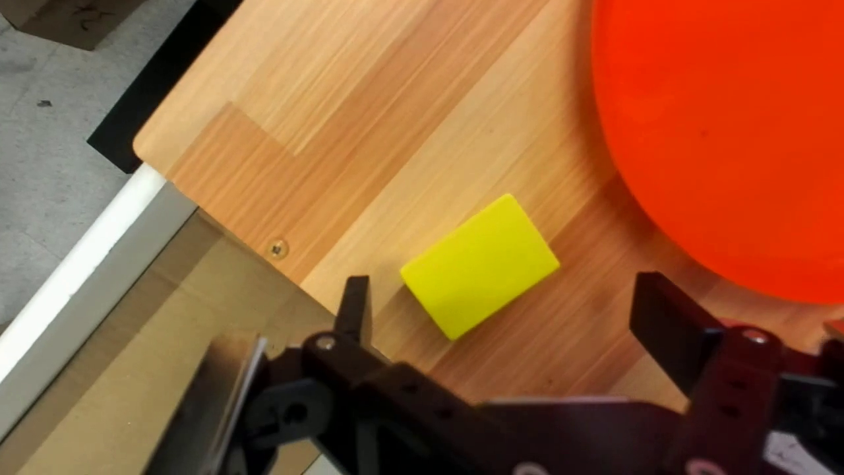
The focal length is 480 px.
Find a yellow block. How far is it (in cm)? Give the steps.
Location: (490, 259)
Opposite edges: (424, 307), (535, 228)
Size in pixels = sqrt((535 - 424)^2 + (307 - 228)^2) = 136 px
Actual size: about 4.3 cm
Distance = focal length * actual size / size in pixels = 480 * 4.3 / 136 = 15.2 cm
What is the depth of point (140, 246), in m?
0.221
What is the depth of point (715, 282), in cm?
18.8
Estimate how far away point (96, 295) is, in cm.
21.7
